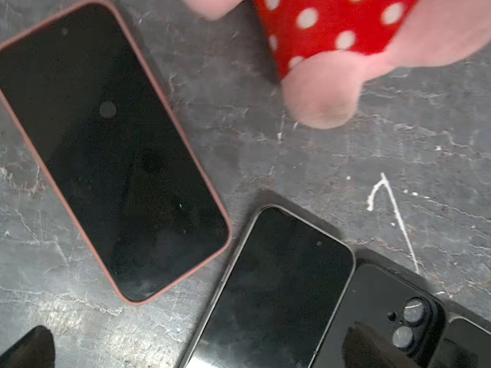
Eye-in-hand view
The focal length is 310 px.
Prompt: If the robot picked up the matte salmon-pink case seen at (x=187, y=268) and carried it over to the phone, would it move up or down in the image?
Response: up

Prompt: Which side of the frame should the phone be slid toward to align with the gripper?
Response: right

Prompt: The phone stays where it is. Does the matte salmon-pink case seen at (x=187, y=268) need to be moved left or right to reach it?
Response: left

